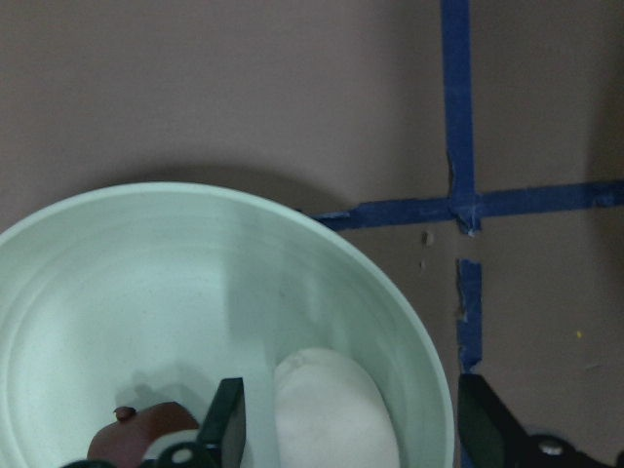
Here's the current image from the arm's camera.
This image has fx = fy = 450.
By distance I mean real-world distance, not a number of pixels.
The distance of the spot at (562, 314) from the spot at (492, 290) is about 3.0 cm.
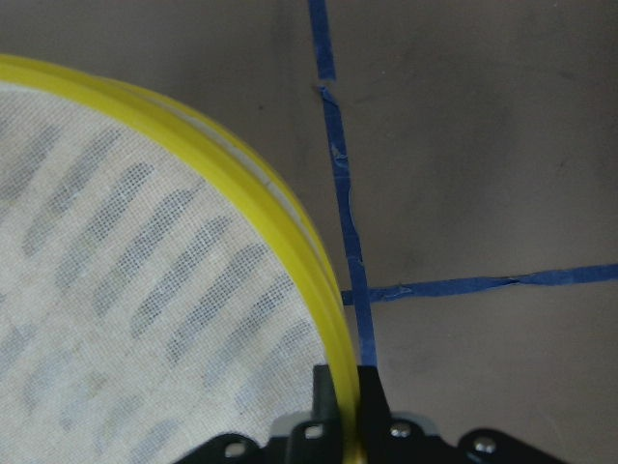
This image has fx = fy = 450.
The distance of the spot at (6, 25) from the spot at (603, 219) is about 38.9 cm.
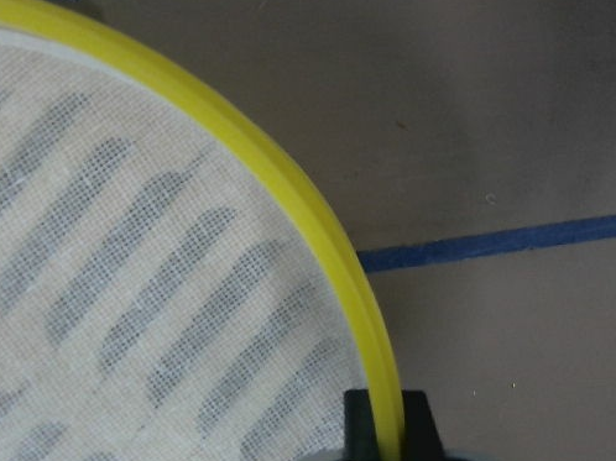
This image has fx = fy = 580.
The distance of the spot at (338, 62) from the spot at (427, 448) is about 15.3 cm.
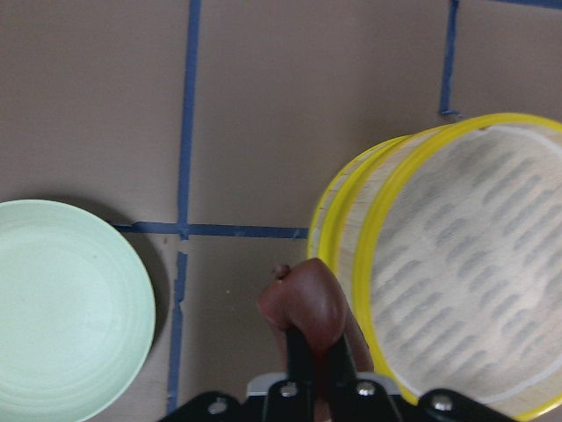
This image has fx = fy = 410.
The distance of the spot at (240, 283) from the spot at (88, 35) is about 26.1 cm.
